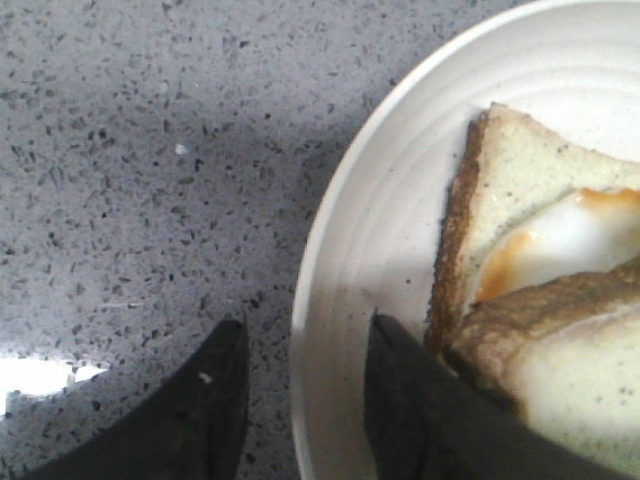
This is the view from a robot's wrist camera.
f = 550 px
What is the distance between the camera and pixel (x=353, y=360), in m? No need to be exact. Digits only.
0.15
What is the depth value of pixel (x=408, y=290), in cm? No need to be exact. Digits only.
16
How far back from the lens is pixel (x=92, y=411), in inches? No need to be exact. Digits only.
5
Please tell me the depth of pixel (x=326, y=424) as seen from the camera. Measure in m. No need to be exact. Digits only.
0.13
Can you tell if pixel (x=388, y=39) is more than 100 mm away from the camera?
yes
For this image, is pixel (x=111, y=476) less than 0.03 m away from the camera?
no
